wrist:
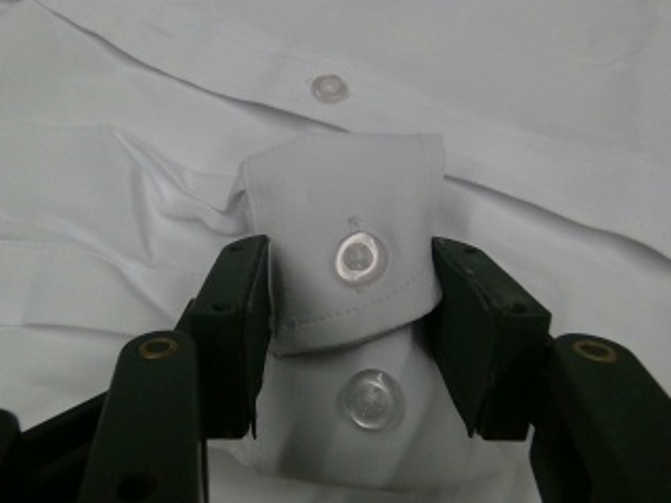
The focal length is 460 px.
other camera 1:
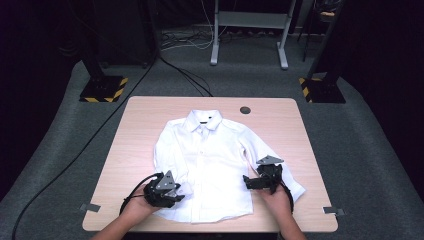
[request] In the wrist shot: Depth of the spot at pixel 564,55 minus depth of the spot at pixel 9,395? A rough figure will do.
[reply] roughly 4 cm
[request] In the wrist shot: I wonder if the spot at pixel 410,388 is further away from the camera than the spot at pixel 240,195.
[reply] no
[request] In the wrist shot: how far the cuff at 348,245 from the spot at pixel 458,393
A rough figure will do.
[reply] roughly 4 cm
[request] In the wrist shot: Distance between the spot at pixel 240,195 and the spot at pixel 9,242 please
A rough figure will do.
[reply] roughly 7 cm
